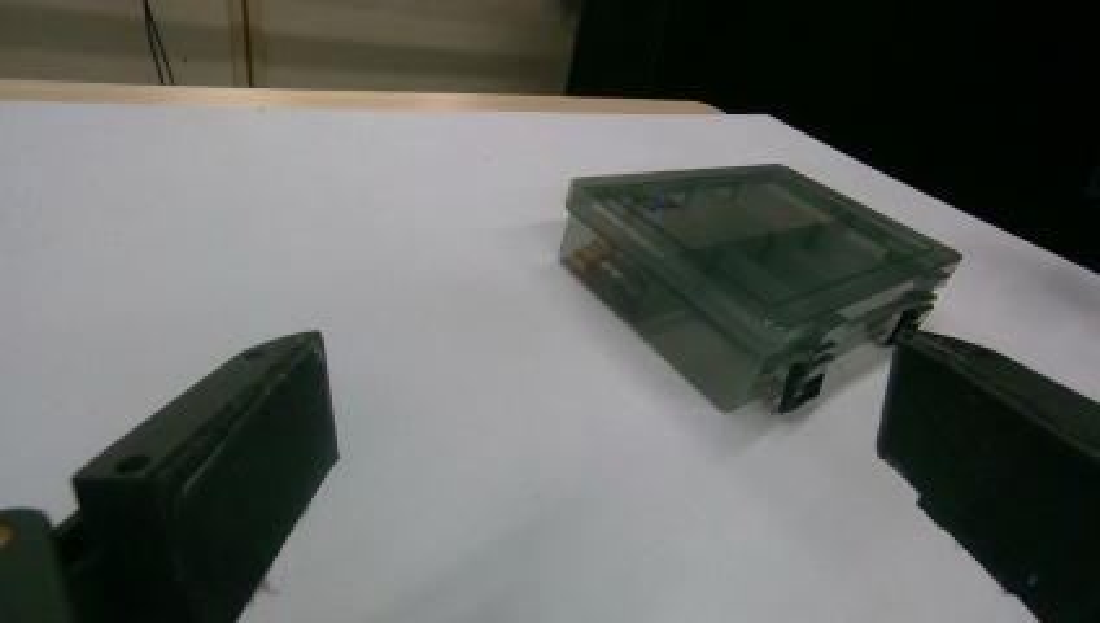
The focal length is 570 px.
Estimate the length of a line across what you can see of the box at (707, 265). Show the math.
True span ≈ 17.2 cm
Opposite edges: (570, 198), (863, 342)
Apparent span = √((863 - 570)² + (342 - 198)²) = 326 px
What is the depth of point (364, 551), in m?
0.16
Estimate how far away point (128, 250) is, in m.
0.23
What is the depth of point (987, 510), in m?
0.07
